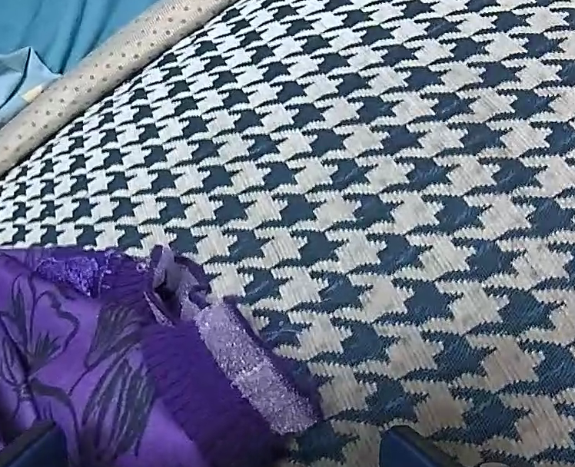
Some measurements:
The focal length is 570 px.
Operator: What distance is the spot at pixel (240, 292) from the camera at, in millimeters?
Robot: 220 mm or so.
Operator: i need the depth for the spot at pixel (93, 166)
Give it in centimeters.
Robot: 31.7 cm or so.
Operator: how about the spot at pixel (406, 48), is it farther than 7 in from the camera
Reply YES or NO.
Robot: YES
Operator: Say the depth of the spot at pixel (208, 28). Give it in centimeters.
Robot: 35.2 cm.
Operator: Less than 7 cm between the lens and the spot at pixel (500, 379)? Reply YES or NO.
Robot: NO
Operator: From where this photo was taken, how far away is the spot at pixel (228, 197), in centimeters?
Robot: It's about 25.2 cm away.
